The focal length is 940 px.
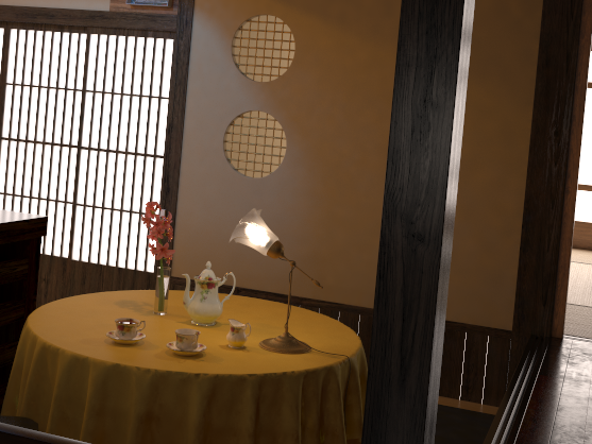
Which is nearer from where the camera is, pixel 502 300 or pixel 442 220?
pixel 442 220

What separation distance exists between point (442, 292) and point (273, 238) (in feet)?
20.6

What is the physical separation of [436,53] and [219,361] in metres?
2.00

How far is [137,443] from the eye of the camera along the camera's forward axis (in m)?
3.13

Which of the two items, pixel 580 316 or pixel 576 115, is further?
pixel 580 316

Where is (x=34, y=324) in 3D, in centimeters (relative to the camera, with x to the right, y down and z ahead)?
(-98, 38, 358)

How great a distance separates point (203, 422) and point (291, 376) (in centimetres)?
34

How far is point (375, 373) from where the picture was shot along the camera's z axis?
162 cm

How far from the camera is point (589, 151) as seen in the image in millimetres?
13149

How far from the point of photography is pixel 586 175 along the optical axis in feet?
43.3

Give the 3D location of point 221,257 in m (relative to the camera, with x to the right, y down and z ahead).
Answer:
(-0.47, 0.22, 5.95)

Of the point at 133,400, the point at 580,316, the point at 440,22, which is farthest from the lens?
the point at 580,316

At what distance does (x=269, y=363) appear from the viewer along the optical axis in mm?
3350

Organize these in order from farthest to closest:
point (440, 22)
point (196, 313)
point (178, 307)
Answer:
point (178, 307)
point (196, 313)
point (440, 22)

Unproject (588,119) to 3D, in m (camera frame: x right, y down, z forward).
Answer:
(4.08, -1.43, 13.13)

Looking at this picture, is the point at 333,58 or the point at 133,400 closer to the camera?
the point at 133,400

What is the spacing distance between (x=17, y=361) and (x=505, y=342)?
9.48 feet

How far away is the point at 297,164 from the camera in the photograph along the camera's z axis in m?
5.74

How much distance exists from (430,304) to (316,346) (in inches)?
82.6

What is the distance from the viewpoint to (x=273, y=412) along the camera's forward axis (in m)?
3.26

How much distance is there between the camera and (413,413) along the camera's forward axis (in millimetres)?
1603

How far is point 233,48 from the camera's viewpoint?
5.84 m

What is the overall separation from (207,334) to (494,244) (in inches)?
89.7
